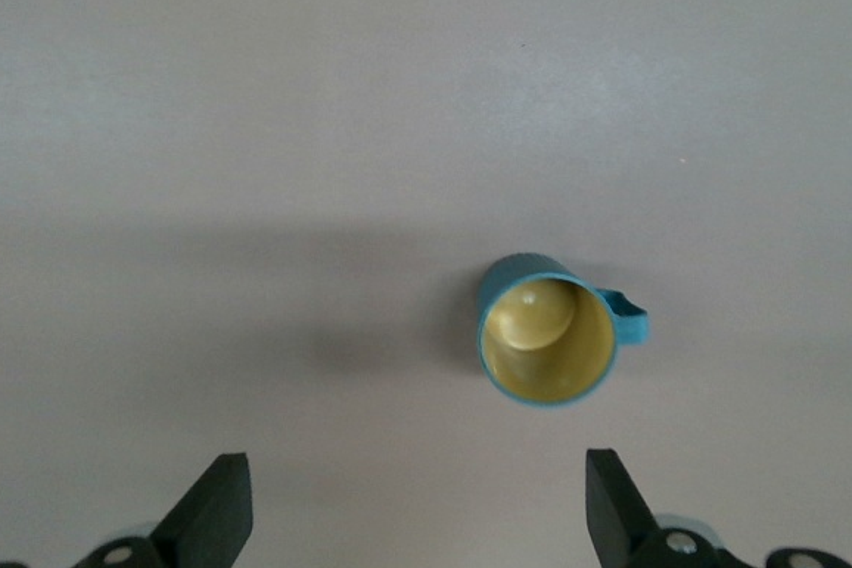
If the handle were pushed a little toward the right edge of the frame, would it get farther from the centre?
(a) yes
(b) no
a
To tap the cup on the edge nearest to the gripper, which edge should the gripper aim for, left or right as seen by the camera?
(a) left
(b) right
a
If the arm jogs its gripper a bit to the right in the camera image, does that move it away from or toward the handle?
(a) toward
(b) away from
a
